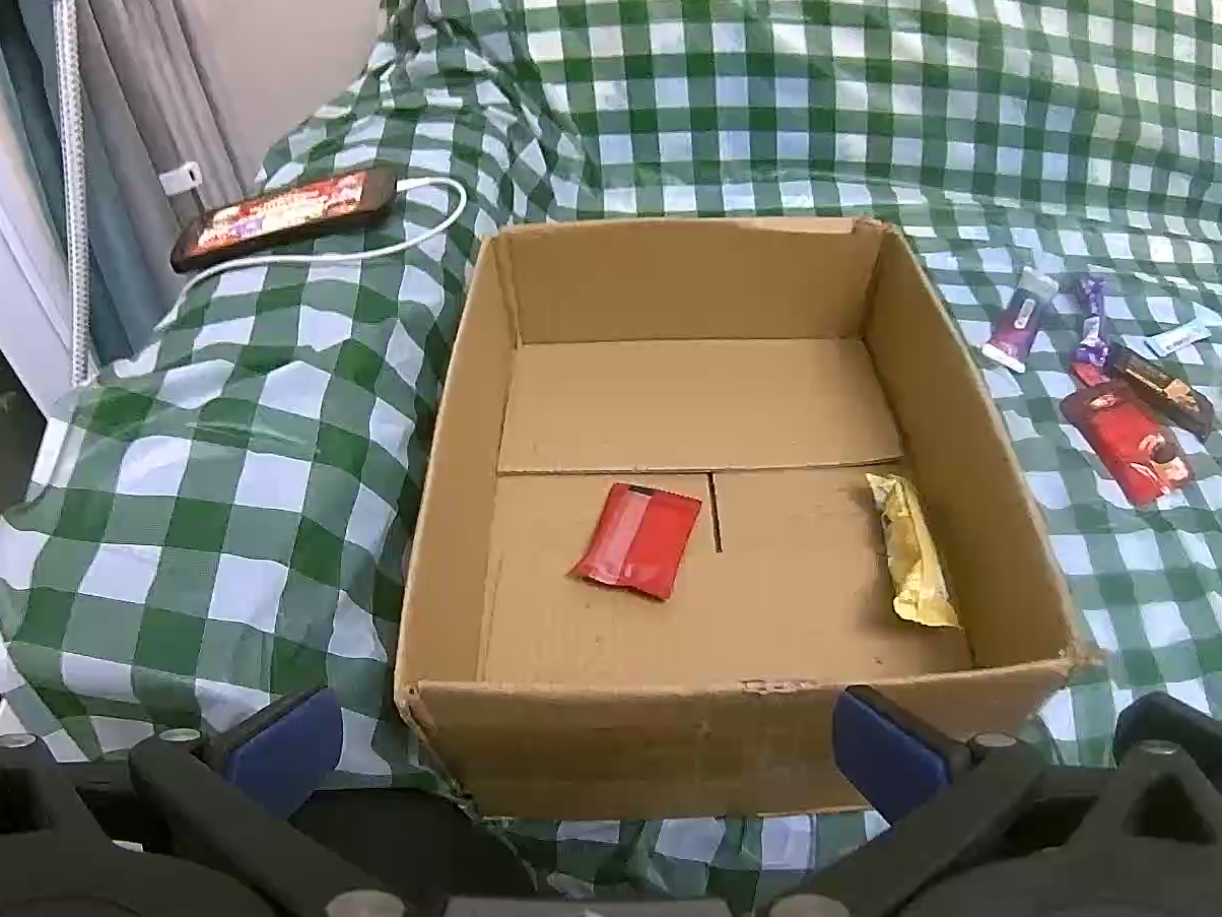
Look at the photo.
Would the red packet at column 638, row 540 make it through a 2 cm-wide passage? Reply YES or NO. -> NO
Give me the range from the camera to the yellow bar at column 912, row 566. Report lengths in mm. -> Seen from the camera, the yellow bar at column 912, row 566 lies at a depth of 372 mm.
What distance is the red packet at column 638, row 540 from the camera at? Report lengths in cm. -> The range from the camera to the red packet at column 638, row 540 is 42.9 cm.
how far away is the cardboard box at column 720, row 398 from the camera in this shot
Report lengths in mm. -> From the viewpoint of this photo, the cardboard box at column 720, row 398 is 512 mm away.
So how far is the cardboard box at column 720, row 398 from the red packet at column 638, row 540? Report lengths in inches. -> distance from the cardboard box at column 720, row 398 to the red packet at column 638, row 540 is roughly 5.5 in
